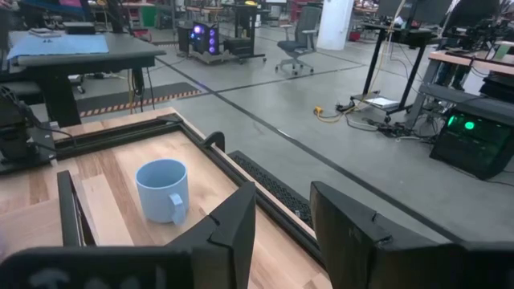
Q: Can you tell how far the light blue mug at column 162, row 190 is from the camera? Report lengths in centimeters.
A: around 41.4 centimeters
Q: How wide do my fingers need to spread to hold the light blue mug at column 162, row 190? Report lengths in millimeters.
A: around 79 millimeters
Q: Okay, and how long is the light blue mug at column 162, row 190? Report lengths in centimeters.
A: around 11.3 centimeters
